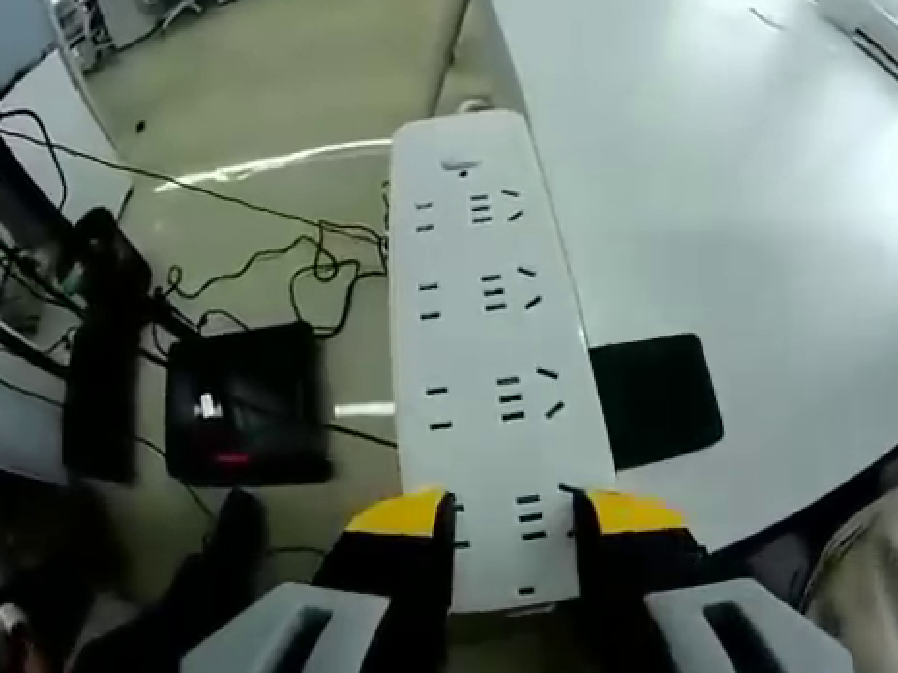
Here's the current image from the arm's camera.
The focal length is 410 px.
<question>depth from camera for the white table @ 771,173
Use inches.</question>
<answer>Approx. 9.2 in.</answer>
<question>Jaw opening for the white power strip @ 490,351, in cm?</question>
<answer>Approx. 7.2 cm.</answer>
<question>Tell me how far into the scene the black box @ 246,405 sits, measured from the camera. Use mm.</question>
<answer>Approx. 772 mm.</answer>
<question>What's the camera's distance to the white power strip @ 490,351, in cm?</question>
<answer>Approx. 14.5 cm.</answer>
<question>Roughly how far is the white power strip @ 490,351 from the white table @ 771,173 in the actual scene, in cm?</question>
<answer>Approx. 23.9 cm.</answer>
